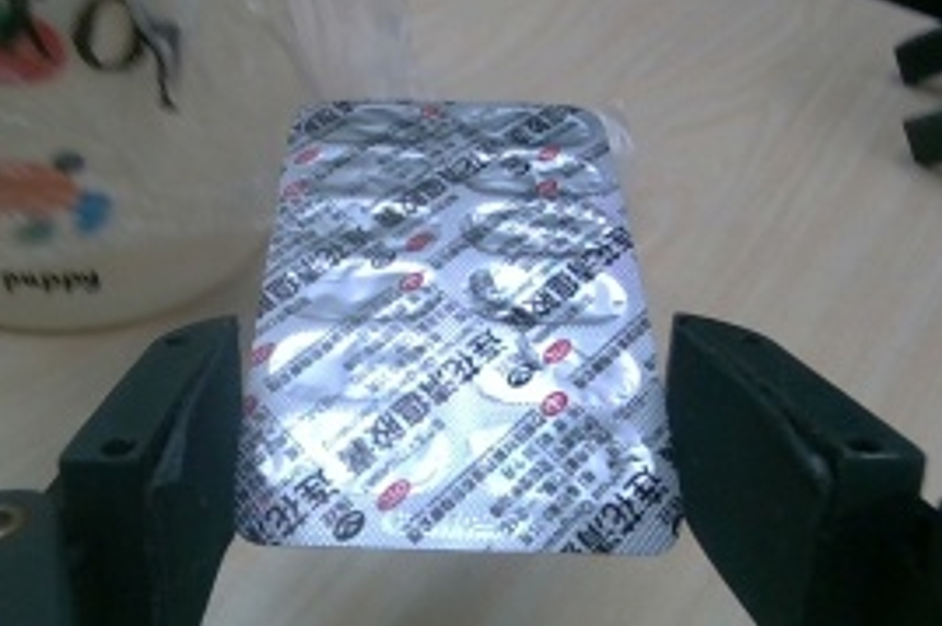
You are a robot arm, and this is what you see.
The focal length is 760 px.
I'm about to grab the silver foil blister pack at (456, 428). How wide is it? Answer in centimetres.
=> 5.2cm
